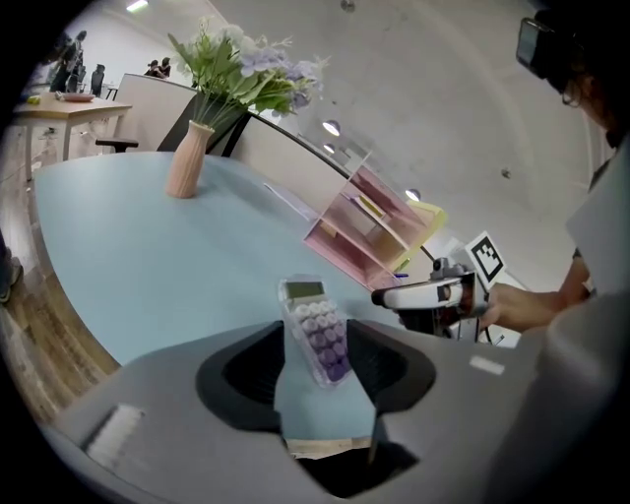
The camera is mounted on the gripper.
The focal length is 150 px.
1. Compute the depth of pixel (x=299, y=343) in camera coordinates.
14.7 centimeters.
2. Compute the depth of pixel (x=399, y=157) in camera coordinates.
389.0 centimeters.
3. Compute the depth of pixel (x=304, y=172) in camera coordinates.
71.5 centimeters.
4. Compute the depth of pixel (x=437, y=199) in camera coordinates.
402.8 centimeters.
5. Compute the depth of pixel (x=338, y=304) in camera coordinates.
27.4 centimeters.
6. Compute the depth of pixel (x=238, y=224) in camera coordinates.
26.6 centimeters.
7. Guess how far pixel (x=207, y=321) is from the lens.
11.5 centimeters.
